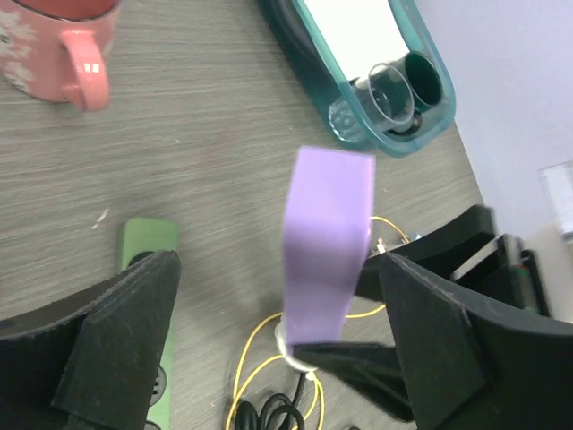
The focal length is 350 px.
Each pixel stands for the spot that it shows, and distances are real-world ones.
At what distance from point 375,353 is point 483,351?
125 millimetres

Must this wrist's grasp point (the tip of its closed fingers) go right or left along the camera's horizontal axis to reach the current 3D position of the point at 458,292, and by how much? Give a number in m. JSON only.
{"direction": "right", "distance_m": 0.051}

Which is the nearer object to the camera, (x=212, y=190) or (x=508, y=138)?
(x=212, y=190)

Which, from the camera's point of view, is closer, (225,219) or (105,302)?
(105,302)

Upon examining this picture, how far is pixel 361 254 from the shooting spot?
13.3cm

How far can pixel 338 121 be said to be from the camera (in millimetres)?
491

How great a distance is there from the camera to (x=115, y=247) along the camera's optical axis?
315 mm

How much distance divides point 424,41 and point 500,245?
47.5cm

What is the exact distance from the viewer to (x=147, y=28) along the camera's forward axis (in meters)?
0.379

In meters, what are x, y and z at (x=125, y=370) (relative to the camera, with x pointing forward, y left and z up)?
(0.100, 0.046, -0.044)

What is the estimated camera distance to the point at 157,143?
1.172 feet

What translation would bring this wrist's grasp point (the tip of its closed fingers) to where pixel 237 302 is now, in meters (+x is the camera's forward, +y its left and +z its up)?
(0.219, 0.049, -0.071)

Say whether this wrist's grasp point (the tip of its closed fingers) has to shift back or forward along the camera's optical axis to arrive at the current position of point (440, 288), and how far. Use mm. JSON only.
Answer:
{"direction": "back", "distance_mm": 49}

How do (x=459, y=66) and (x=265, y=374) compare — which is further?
(x=459, y=66)

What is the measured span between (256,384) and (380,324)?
0.641 ft

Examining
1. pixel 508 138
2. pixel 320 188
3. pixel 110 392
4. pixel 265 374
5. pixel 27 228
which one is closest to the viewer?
pixel 110 392

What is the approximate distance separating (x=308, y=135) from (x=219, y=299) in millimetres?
247

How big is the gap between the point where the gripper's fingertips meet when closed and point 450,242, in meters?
0.109

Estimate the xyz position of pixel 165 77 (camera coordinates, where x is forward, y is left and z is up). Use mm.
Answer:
(378, 132, 151)

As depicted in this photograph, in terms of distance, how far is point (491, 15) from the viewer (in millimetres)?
646

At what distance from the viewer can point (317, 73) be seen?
0.462m

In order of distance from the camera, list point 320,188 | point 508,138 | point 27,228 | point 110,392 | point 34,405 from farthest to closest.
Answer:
point 508,138
point 27,228
point 320,188
point 110,392
point 34,405

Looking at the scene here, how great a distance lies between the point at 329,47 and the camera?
16.29 inches

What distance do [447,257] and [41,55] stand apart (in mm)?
305

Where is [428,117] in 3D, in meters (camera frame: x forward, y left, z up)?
(0.508, -0.205, 0.144)

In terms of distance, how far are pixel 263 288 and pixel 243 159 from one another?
150mm

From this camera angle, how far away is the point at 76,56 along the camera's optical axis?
0.744 ft
